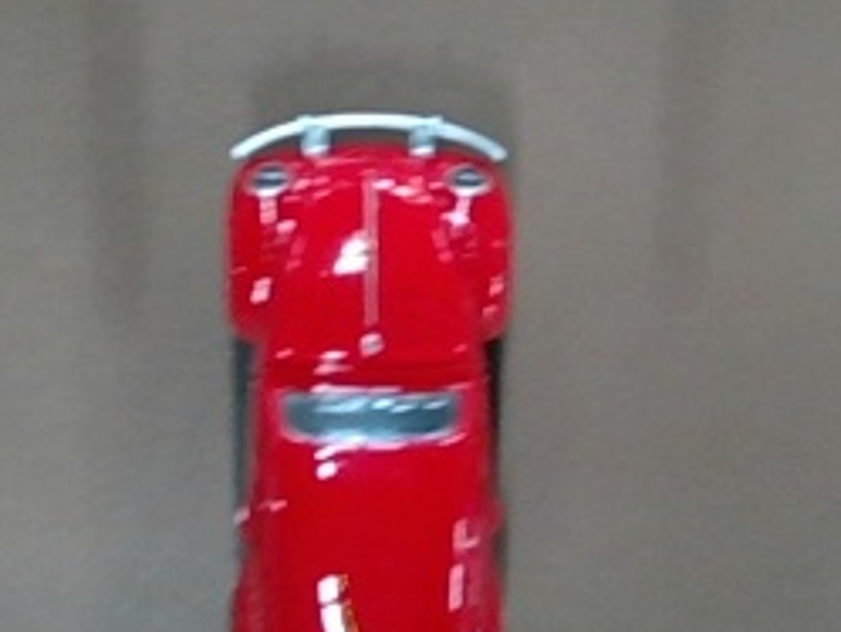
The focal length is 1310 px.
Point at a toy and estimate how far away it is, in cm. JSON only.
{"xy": [363, 457], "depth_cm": 19.5}
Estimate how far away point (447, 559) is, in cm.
19.9
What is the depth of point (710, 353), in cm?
22.8
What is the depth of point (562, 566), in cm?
23.4
